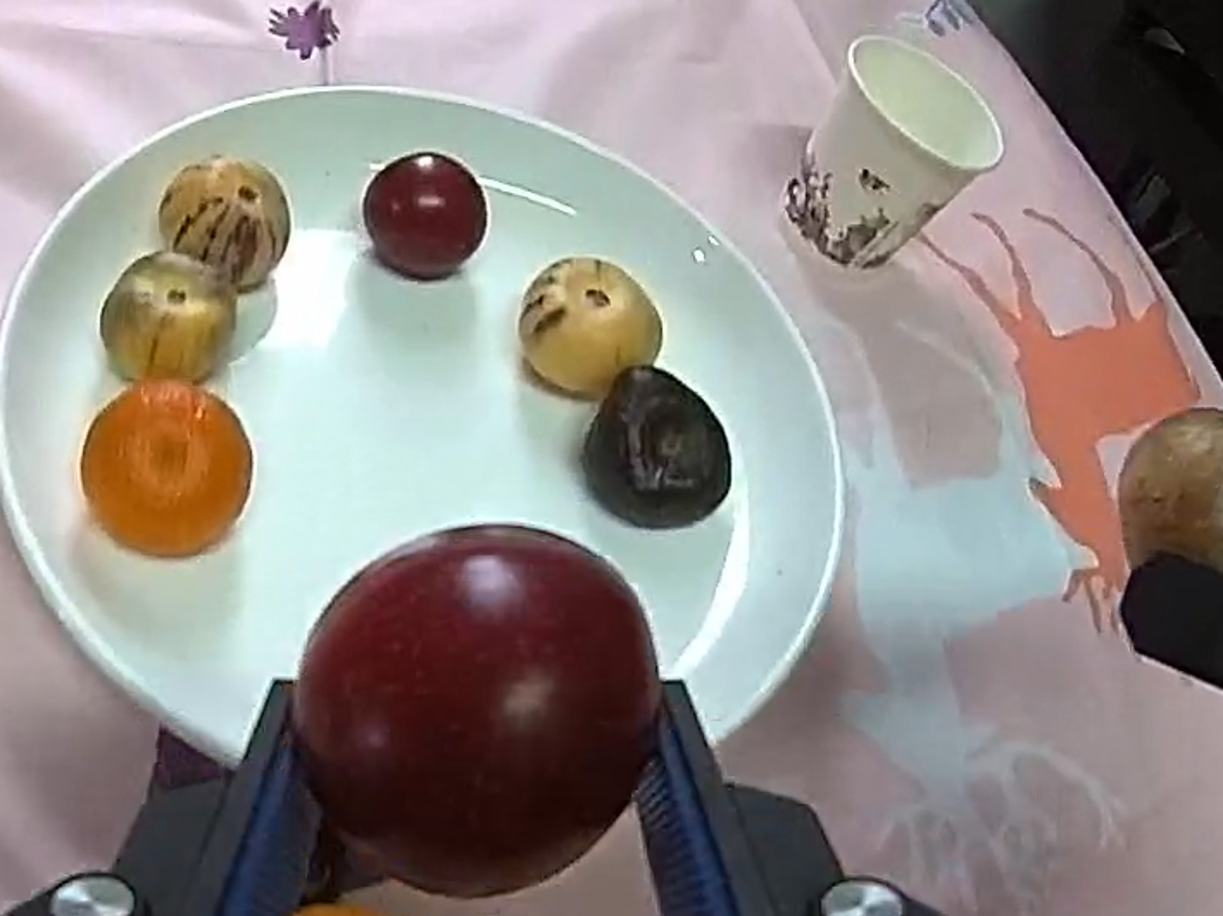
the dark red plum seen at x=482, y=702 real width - 38 mm.
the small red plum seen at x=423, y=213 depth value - 342 mm.
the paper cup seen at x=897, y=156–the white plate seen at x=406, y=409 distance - 206 mm.
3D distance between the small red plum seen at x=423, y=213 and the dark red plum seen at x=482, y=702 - 266 mm.
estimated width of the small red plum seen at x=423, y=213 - 42 mm.
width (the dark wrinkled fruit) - 49 mm.
